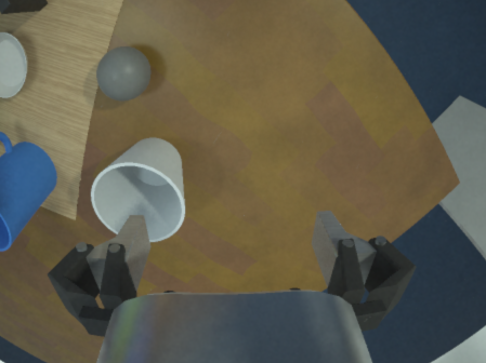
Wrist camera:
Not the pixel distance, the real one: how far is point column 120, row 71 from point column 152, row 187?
~150 millimeters
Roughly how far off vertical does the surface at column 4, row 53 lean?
~90°
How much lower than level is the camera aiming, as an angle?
~58°
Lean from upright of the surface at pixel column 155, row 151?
~9°
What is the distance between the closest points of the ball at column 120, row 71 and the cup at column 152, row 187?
~47 millimeters
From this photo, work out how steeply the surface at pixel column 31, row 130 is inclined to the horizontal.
~0°
